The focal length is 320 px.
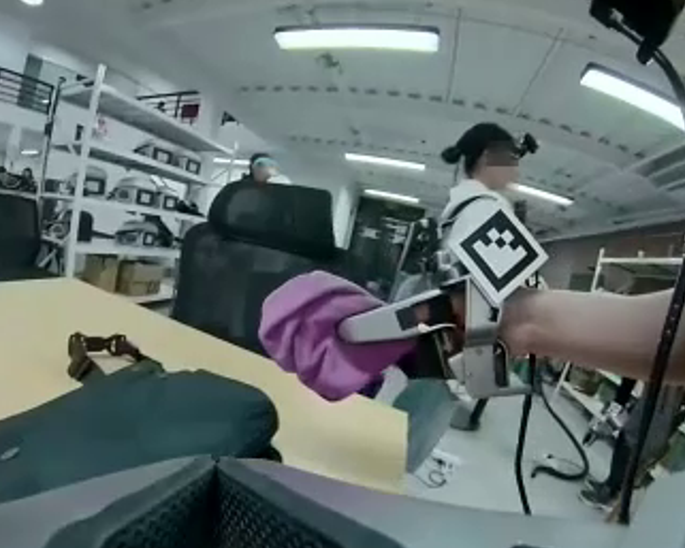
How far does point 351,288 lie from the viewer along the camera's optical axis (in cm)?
33.2

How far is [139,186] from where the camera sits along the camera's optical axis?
2417mm

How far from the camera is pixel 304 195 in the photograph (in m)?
0.81

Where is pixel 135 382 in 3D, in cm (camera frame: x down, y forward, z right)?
(14.4, 34.2, -25.9)

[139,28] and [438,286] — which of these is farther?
[139,28]

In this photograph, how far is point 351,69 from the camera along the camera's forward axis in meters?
3.38

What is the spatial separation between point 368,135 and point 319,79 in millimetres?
1475

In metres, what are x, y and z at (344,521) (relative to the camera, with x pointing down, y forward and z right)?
(0.054, 0.063, 0.005)

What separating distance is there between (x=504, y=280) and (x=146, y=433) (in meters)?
0.34

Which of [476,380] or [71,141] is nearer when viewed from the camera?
[476,380]

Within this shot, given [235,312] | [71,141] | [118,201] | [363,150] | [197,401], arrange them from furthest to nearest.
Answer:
[363,150] > [118,201] > [71,141] > [235,312] > [197,401]

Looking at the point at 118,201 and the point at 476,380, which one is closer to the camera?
the point at 476,380

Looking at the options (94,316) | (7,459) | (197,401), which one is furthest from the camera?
(94,316)

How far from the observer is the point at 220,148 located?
10.729 ft

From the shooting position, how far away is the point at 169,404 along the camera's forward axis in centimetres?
28.5

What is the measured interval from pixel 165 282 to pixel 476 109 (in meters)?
4.02

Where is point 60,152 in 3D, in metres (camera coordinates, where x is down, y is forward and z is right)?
(-1.067, 1.825, -2.109)

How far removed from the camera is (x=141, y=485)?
62 millimetres

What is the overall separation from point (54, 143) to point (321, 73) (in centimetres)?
291.8

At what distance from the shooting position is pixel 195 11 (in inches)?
86.40

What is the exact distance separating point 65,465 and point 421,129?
5023 mm

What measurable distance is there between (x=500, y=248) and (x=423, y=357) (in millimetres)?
120

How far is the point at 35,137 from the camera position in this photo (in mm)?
3385
